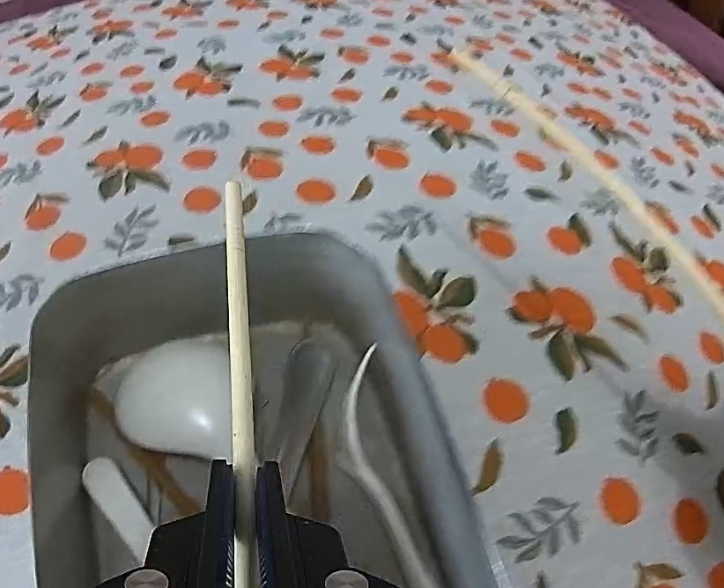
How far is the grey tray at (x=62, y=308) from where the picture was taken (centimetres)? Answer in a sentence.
Relative to the camera, the grey tray at (x=62, y=308) sits at a depth of 17.0 cm.
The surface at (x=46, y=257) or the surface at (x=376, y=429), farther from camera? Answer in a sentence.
Between the surface at (x=46, y=257) and the surface at (x=376, y=429), the more distant from the lens is the surface at (x=46, y=257).
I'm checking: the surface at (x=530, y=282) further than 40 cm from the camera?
no
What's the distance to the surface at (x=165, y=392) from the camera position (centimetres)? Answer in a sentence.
The camera is separated from the surface at (x=165, y=392) by 18.3 cm.
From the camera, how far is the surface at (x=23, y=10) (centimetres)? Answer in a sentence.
The z-distance from the camera to the surface at (x=23, y=10) is 79.4 cm.
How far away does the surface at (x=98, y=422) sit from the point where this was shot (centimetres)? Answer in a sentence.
The camera sees the surface at (x=98, y=422) at a depth of 18.9 cm.
